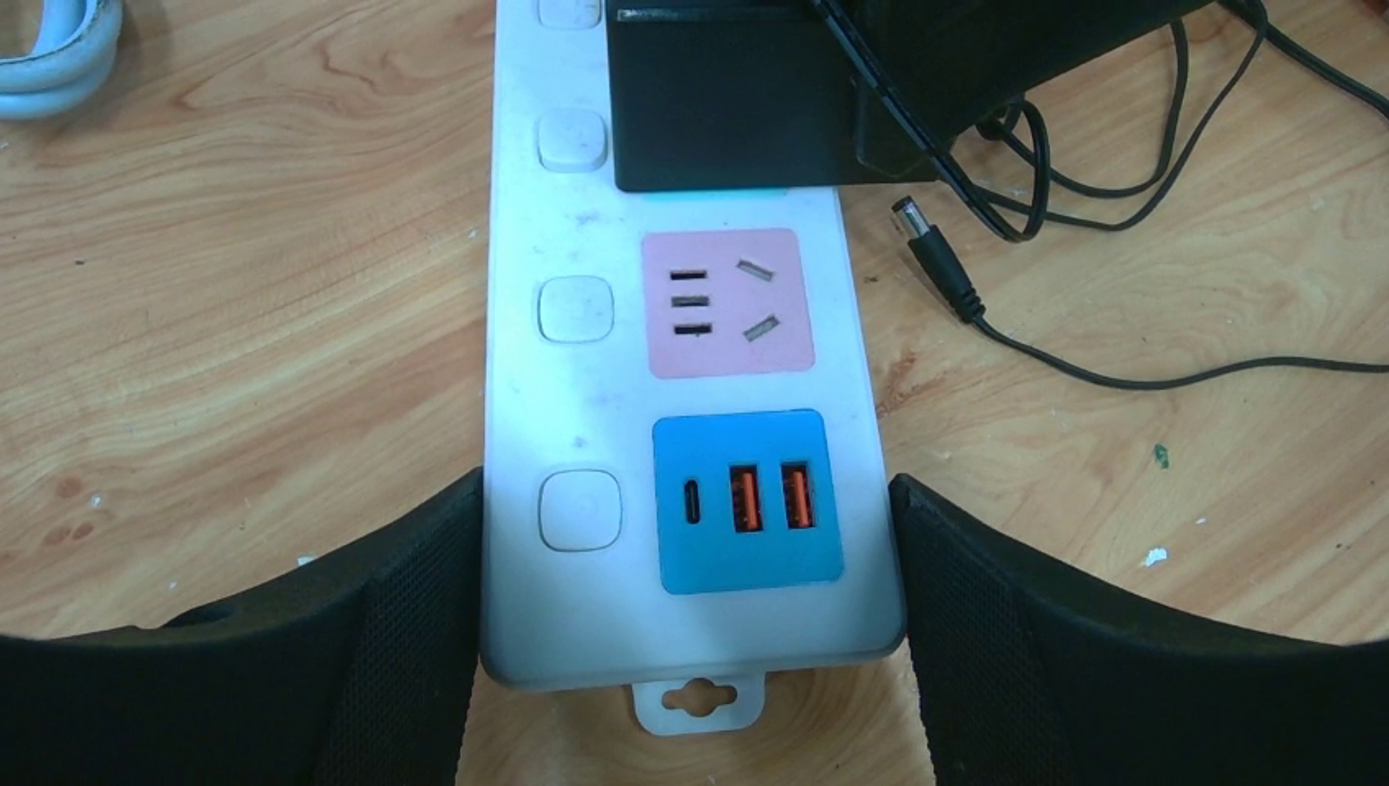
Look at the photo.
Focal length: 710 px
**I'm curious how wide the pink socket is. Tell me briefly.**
1.3 in, roughly.

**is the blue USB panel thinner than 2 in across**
yep

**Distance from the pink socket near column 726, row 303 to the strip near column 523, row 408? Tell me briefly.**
Close to 1.8 in.

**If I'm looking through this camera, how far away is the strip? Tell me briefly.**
It's roughly 5.4 in from the lens.

